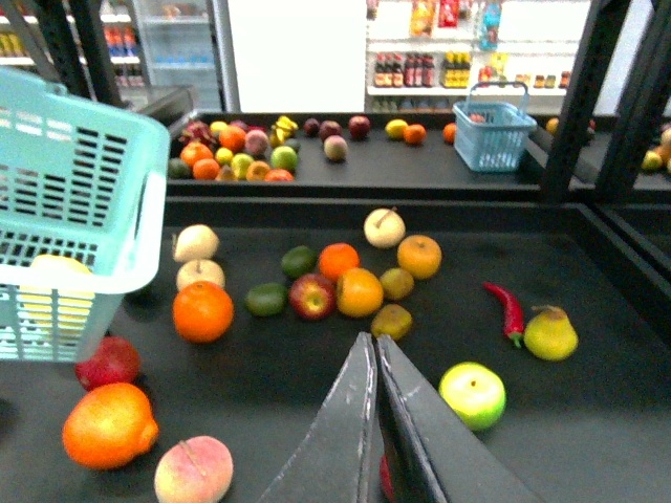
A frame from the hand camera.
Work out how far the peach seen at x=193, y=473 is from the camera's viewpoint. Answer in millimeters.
Looks like 456 mm.

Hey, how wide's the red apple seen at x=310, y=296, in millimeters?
Best guess: 81 mm.

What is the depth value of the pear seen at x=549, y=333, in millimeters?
Somewhere near 652 mm.

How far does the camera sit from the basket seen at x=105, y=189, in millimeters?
Roughly 568 mm.

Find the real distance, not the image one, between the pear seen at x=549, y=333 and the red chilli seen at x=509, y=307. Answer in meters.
Estimated: 0.109 m.

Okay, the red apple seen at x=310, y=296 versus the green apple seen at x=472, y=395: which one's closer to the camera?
The green apple, I think.

